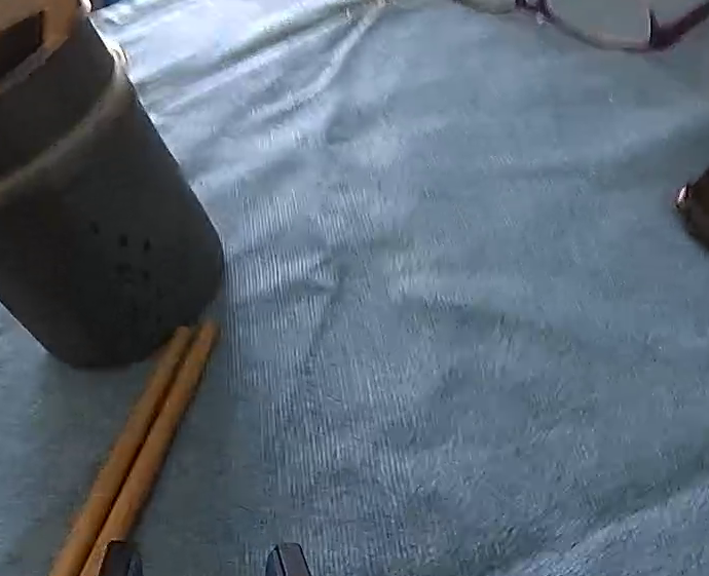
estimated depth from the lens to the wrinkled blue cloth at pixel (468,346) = 16.9 centimeters
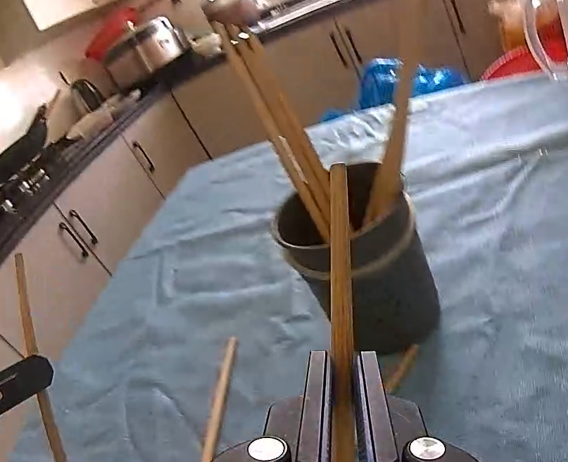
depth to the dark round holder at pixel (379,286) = 23.1 centimeters
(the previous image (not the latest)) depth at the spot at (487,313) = 17.5 centimeters
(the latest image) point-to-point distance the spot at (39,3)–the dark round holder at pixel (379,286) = 179.7 centimeters
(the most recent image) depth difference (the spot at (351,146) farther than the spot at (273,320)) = 18.0 centimeters
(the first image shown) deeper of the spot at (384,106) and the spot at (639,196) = the spot at (384,106)
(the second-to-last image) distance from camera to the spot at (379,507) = 14.4 centimeters
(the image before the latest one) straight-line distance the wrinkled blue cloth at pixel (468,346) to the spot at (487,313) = 1.2 centimeters
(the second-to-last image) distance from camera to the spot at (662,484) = 13.1 centimeters
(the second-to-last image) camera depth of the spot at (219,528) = 14.9 centimeters
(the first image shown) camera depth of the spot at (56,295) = 16.9 centimeters
